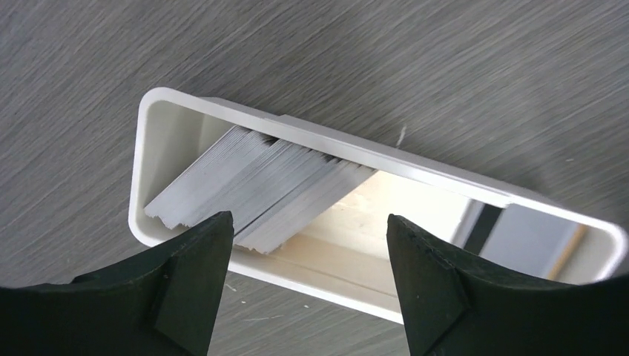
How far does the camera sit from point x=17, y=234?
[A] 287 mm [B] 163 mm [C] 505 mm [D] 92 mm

A

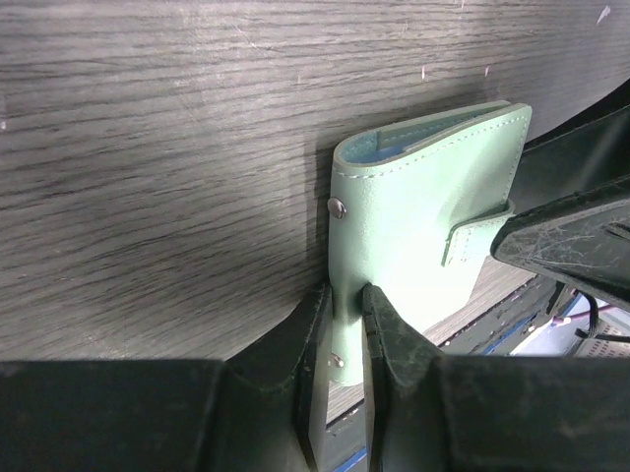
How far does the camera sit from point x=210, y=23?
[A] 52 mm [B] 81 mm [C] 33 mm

B

